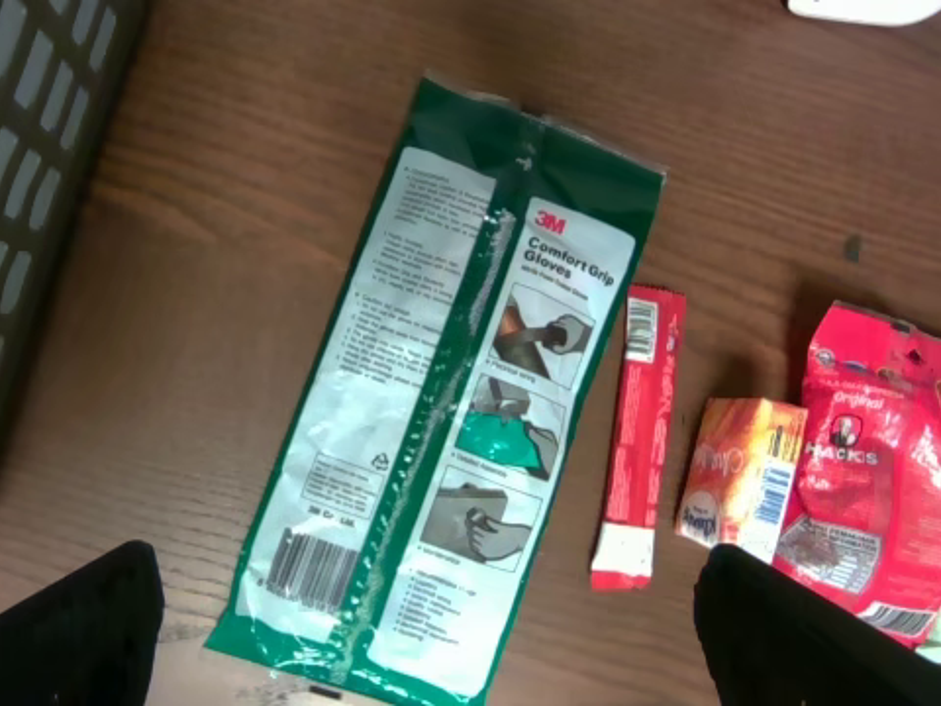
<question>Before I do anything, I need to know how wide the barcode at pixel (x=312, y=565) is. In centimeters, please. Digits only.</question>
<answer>3.5</answer>
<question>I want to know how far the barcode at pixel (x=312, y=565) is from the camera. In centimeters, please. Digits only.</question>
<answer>30.0</answer>
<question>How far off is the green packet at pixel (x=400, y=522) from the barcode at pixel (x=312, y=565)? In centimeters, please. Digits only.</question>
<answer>4.6</answer>
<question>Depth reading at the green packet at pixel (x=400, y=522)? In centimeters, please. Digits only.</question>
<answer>30.5</answer>
